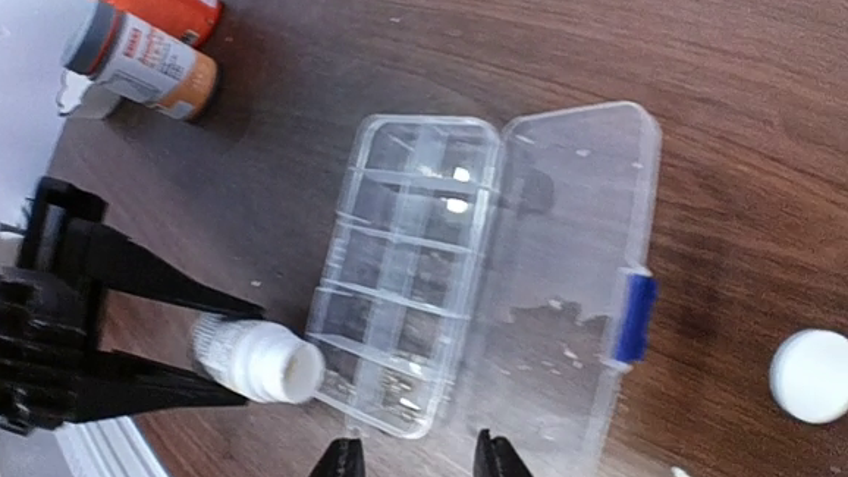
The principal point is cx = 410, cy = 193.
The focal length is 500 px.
Q1. With the camera at the origin and axes x forward, y left, z up, what are the coordinates of the grey-capped bottle in cm?
A1. (28.4, 17.6, 8.4)

